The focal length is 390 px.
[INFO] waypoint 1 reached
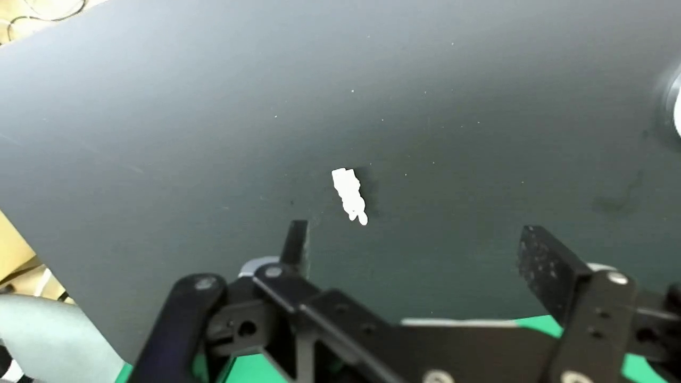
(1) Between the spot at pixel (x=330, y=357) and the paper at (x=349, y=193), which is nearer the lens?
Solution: the spot at pixel (x=330, y=357)
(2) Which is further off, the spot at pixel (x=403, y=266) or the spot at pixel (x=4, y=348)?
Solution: the spot at pixel (x=4, y=348)
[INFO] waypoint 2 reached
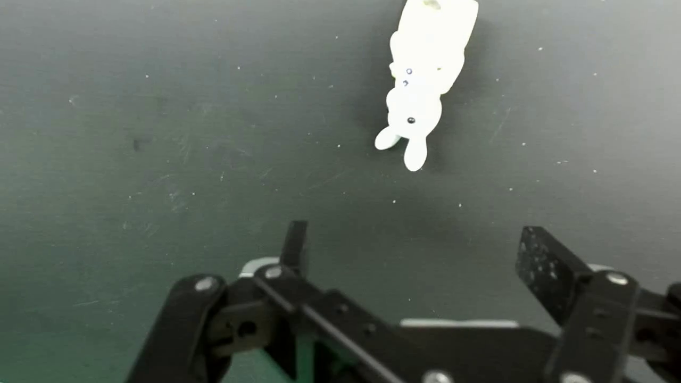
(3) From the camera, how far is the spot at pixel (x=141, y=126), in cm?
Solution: 28.3 cm
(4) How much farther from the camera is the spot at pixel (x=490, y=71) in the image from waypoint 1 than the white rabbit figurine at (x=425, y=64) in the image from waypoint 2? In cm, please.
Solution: 31.1 cm
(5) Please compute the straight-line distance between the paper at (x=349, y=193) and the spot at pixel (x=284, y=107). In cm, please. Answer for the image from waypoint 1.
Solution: 16.7 cm
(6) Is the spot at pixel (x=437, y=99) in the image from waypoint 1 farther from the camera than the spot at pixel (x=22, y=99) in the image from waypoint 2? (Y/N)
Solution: Y
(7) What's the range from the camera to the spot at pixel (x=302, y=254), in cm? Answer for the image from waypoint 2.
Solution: 13.5 cm
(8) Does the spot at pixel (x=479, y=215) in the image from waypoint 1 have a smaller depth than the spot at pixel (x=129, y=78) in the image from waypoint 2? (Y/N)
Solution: N
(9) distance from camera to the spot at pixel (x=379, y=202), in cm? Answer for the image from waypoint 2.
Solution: 28.7 cm
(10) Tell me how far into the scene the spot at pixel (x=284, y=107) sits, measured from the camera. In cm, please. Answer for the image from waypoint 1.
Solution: 57.5 cm
